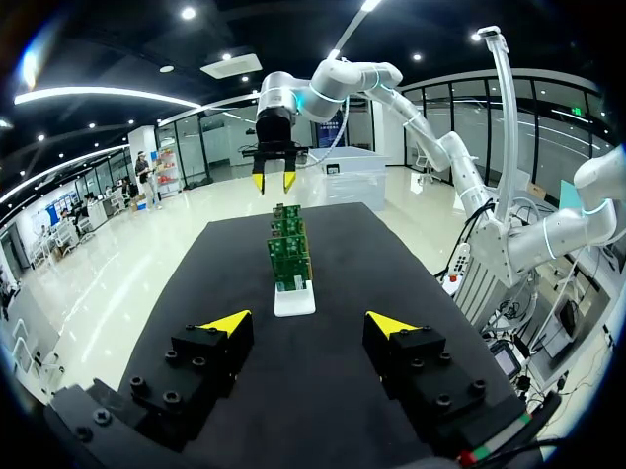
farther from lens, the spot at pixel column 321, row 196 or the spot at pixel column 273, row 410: The spot at pixel column 321, row 196.
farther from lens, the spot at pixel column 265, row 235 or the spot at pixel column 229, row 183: The spot at pixel column 229, row 183.
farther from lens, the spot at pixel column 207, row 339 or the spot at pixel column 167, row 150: The spot at pixel column 167, row 150.
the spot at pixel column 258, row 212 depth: 3.11 meters.
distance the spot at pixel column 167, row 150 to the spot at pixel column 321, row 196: 5.02 meters.
